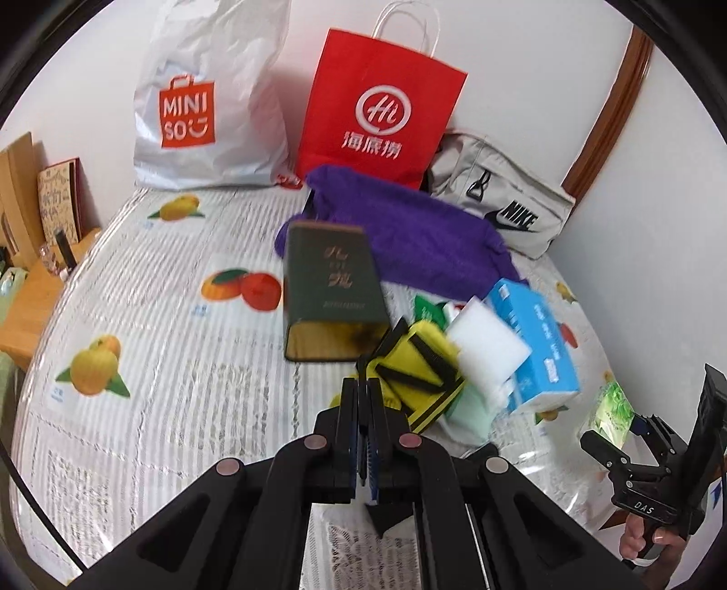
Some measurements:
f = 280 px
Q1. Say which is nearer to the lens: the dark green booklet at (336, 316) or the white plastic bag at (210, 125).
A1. The dark green booklet is closer.

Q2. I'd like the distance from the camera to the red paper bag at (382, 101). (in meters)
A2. I'd estimate 0.329 meters.

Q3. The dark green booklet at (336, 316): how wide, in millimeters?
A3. Around 77 millimeters across.

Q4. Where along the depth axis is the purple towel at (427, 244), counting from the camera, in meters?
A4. 0.402 meters.

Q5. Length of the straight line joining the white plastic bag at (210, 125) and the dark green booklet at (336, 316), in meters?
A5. Roughly 0.294 meters.

